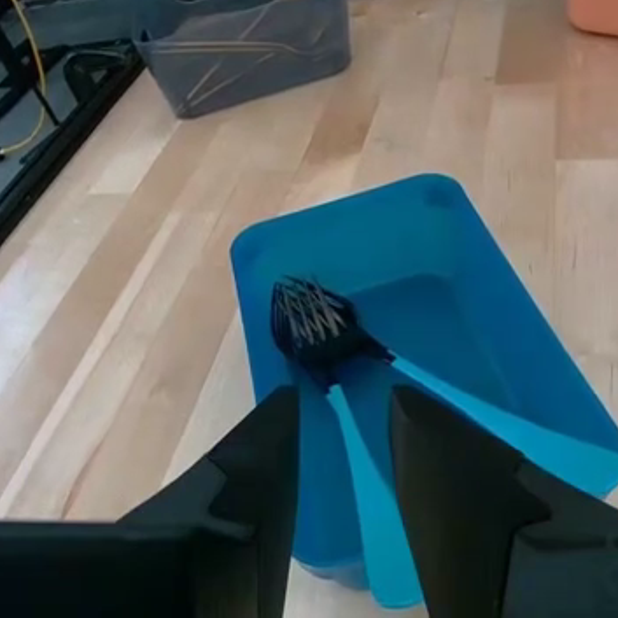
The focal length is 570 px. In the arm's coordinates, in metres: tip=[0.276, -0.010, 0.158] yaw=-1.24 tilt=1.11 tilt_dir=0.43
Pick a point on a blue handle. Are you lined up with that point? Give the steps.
Blue handle: pixel (391, 568)
Where the gripper would land if it went straight down: (384, 581)
Error right in the image ~ 0.003 m
Error up in the image ~ 0.004 m
Image right, in the arm's axes = (cos(yaw), sin(yaw)) = (cos(-1.24), sin(-1.24)) = (0.325, -0.946)
Image up, in the arm's axes = (-sin(yaw), cos(yaw)) = (0.946, 0.325)
Move = error right * image right + error up * image up = 0.003 * (0.325, -0.946) + 0.004 * (0.946, 0.325) = (0.005, -0.002) m
New position = tip + move = (0.276, -0.010) + (0.005, -0.002) = (0.281, -0.012) m
Distance to move = sqrt(0.005**2 + (-0.002)**2) = 0.005 m
Lined up (within 0.02 m)? 0.005 < 0.02, so yes
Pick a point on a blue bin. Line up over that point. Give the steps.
Blue bin: pixel (394, 244)
Where the gripper would land if it went straight down: (384, 581)
Error right in the image ~ 0.025 m
Error up in the image ~ 0.194 m
Image right, in the arm's axes = (cos(yaw), sin(yaw)) = (cos(-1.24), sin(-1.24)) = (0.325, -0.946)
Image up, in the arm's axes = (-sin(yaw), cos(yaw)) = (0.946, 0.325)
Move = error right * image right + error up * image up = 0.025 * (0.325, -0.946) + 0.194 * (0.946, 0.325) = (0.192, 0.039) m
New position = tip + move = (0.276, -0.010) + (0.192, 0.039) = (0.468, 0.029) m
Distance to move = sqrt(0.192**2 + 0.039**2) = 0.196 m
Already lined up (within 0.02 m)? 0.196 >= 0.02, so no
